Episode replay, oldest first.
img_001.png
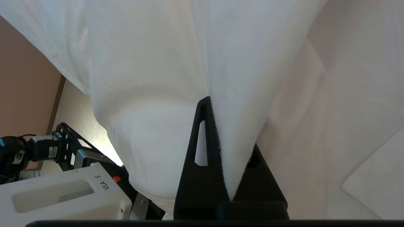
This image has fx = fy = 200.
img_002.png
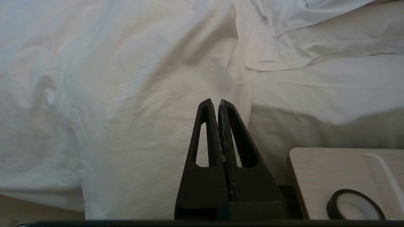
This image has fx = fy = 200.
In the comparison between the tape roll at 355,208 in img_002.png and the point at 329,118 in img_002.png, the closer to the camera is the tape roll at 355,208 in img_002.png.
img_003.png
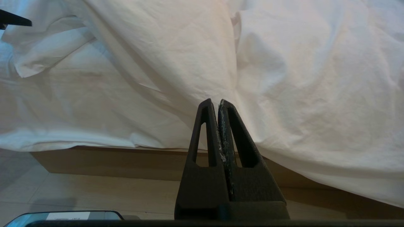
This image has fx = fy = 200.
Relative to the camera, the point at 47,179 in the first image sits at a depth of 0.467 m.
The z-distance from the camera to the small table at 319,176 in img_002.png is 0.296 m.
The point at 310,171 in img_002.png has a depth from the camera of 0.303 m.
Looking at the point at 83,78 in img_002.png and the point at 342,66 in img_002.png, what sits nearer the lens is the point at 83,78 in img_002.png.
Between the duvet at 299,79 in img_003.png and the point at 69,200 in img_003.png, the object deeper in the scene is the point at 69,200 in img_003.png.
